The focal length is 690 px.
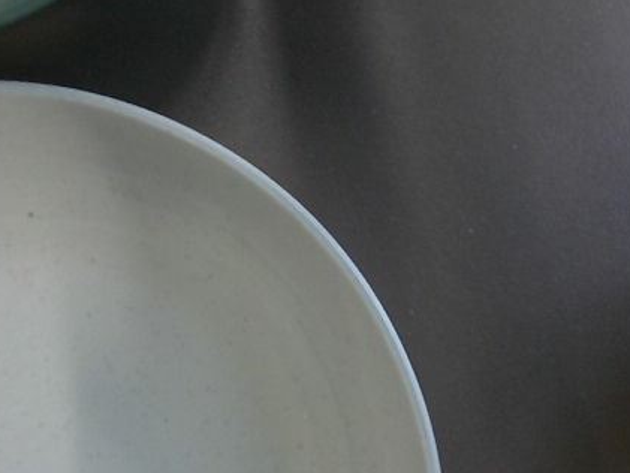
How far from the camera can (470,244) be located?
0.589ft

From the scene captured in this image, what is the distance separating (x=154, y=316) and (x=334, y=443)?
0.179 feet

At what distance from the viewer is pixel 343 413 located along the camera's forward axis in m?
0.165

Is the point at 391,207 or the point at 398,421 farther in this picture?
the point at 391,207

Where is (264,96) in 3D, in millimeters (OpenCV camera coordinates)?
(-13, -37, 186)

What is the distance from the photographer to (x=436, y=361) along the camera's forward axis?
0.579ft

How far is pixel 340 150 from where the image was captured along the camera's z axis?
0.184 meters

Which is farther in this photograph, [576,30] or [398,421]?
[576,30]

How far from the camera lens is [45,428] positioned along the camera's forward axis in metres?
0.175

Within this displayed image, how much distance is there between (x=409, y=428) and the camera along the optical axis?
0.506ft

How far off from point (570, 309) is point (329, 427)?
6.9 cm

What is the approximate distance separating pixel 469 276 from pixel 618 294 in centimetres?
4.0

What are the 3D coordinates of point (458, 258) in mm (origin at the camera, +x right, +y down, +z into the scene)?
(38, 6, 179)

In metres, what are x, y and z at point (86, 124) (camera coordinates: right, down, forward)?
(-0.052, -0.026, 0.163)

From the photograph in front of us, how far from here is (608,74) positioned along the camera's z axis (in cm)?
18.3

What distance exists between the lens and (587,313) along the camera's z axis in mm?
176

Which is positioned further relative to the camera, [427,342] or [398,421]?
[427,342]

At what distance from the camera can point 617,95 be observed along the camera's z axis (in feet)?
0.596

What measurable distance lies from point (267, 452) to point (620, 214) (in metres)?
0.110

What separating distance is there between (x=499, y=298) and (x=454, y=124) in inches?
1.88

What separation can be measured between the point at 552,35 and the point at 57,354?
6.05 inches
